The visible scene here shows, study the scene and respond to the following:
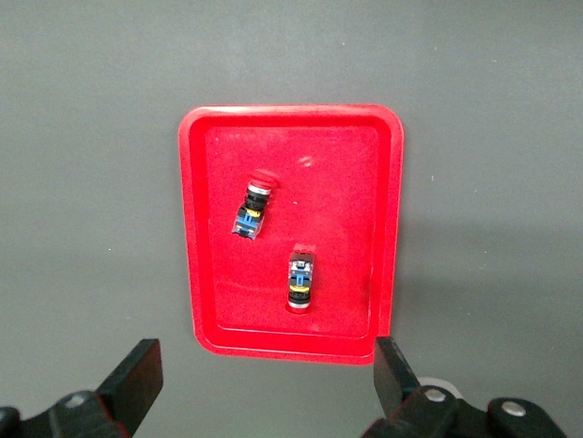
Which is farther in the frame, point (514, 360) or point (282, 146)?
point (514, 360)

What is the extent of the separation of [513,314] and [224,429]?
0.456 meters

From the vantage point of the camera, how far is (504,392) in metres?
0.492

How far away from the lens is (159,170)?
0.479 metres

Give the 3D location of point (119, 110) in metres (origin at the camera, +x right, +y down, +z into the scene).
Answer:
(-0.220, -0.139, 0.466)

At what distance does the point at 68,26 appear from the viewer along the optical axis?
0.449 meters

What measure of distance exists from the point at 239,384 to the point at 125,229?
0.284 metres

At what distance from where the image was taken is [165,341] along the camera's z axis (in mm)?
543

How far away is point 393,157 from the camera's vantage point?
1.373 ft

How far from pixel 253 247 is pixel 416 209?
0.704 feet

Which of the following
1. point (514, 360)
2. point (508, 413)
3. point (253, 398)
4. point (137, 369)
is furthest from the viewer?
point (253, 398)

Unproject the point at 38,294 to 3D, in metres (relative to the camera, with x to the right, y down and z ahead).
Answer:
(-0.386, 0.116, 0.551)

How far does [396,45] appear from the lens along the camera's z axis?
0.408m

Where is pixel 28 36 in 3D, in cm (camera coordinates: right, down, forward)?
(-33.0, -23.0, 45.8)

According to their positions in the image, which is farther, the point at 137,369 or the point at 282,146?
the point at 282,146

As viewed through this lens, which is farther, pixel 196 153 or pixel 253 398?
pixel 253 398

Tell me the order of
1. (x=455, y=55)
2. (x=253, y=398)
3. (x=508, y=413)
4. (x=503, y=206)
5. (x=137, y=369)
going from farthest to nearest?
1. (x=253, y=398)
2. (x=503, y=206)
3. (x=455, y=55)
4. (x=137, y=369)
5. (x=508, y=413)

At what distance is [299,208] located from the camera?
1.534ft

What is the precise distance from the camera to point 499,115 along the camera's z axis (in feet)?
1.351

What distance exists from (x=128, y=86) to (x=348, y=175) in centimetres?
29.8

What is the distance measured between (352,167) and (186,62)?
239 millimetres

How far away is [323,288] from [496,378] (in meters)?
0.267

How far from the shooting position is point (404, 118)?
0.426 m
